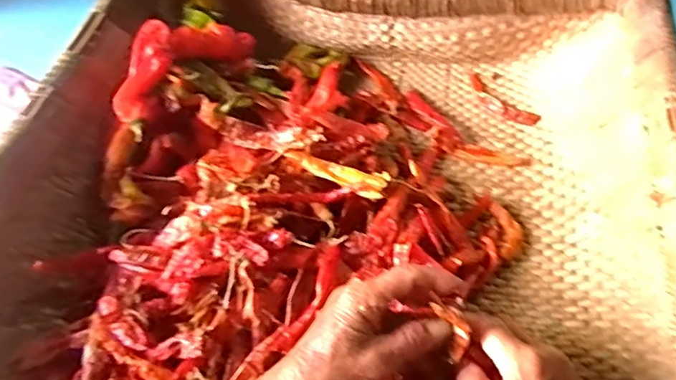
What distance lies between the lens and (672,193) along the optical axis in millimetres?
405

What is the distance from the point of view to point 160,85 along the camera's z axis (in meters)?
0.564

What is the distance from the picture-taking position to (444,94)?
622 mm

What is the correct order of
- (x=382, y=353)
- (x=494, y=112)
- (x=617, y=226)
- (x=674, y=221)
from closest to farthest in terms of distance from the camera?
(x=382, y=353) → (x=674, y=221) → (x=617, y=226) → (x=494, y=112)

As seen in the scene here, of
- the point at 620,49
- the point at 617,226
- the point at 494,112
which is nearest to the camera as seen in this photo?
the point at 617,226

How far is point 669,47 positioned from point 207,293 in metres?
0.454

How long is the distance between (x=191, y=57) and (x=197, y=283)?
0.803ft

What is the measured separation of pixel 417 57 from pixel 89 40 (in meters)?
0.341

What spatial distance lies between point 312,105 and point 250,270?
20.3 cm

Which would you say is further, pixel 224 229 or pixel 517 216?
pixel 517 216

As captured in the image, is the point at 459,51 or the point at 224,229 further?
the point at 459,51

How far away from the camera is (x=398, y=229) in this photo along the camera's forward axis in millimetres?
473

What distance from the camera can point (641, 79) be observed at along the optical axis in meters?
0.470

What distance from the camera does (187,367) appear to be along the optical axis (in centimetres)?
41.4

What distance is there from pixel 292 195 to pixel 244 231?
0.175 feet

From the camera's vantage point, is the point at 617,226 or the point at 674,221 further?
the point at 617,226

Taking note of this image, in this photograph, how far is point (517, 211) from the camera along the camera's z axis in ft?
1.716

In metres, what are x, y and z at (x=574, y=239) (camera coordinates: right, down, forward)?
(0.222, 0.047, 0.479)

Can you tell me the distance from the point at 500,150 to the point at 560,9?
16.2cm

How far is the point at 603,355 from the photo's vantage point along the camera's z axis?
41.1 cm

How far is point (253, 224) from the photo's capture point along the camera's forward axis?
45.9 cm

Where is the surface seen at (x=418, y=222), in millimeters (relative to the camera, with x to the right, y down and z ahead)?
(73, 29, 477)

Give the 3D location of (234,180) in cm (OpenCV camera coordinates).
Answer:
(-8.6, -0.8, 48.4)
